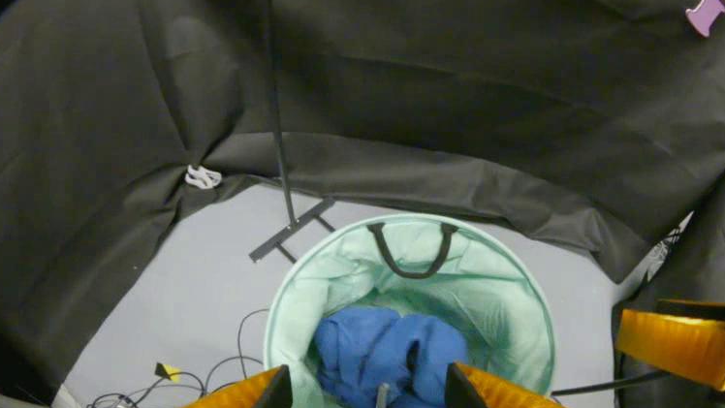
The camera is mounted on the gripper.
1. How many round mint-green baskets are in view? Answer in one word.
One
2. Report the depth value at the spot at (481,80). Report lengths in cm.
59.4 centimeters
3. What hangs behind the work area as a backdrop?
Dark black fabric hangs around the back of the area.
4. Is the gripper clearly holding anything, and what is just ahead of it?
It isn't clearly holding anything, and a blue cloth in a round basket is just ahead of it.
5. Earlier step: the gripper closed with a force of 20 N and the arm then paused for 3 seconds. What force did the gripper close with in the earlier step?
The gripper closed with a force of 20 N.
